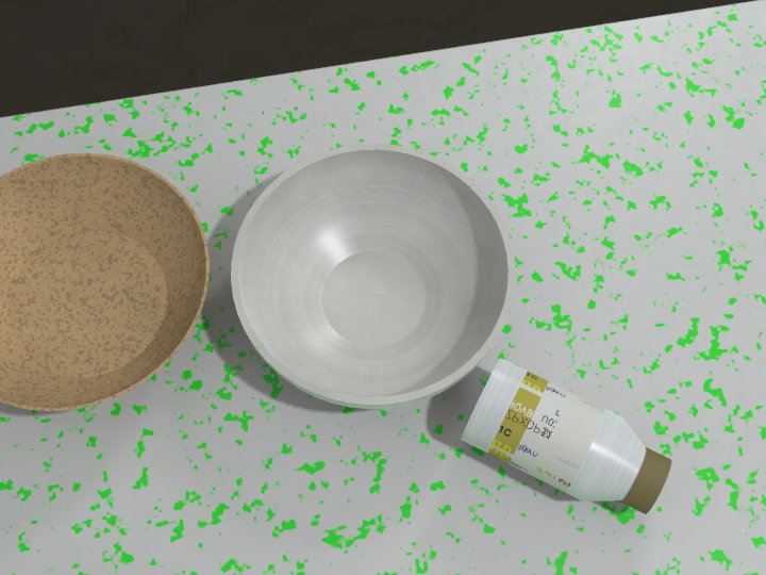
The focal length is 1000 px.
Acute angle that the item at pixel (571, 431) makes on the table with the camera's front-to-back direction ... 64°
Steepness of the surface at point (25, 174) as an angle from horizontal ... 65°
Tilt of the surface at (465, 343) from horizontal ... 41°
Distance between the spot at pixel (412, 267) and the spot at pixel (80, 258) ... 18.7 cm
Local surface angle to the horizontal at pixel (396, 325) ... 0°
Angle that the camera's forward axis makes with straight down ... 23°
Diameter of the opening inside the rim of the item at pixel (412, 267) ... 13.9 cm
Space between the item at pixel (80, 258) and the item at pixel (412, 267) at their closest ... 1.2 cm
